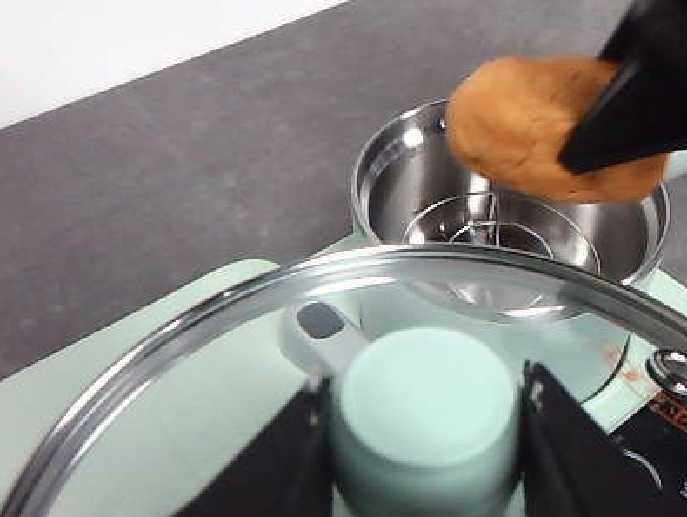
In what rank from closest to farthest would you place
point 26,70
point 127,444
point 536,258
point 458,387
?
point 458,387 → point 536,258 → point 127,444 → point 26,70

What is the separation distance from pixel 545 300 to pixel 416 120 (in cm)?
23.8

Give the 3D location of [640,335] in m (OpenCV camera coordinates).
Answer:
(0.069, 0.018, 0.180)

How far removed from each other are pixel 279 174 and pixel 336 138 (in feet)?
0.20

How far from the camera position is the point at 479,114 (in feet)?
1.11

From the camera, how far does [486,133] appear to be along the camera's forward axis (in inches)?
13.33

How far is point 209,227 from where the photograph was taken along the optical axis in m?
0.57

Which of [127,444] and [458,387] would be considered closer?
[458,387]

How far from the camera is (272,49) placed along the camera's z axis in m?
0.74

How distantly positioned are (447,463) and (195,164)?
0.54m

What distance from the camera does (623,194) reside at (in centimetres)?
33.8

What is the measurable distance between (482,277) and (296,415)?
0.10 metres

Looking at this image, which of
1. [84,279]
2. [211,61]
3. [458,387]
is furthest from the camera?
[211,61]

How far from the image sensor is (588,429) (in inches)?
3.80

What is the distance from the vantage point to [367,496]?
11.2cm

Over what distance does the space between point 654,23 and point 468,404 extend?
0.22 metres

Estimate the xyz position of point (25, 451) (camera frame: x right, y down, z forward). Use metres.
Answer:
(-0.134, 0.081, 0.359)

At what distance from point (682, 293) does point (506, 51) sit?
0.36m

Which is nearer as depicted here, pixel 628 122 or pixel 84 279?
pixel 628 122

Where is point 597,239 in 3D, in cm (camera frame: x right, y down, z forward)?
(13.6, -1.0, 41.3)

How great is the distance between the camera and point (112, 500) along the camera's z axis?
0.34 metres

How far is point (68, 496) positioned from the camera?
13.52 inches

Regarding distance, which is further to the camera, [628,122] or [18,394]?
[18,394]
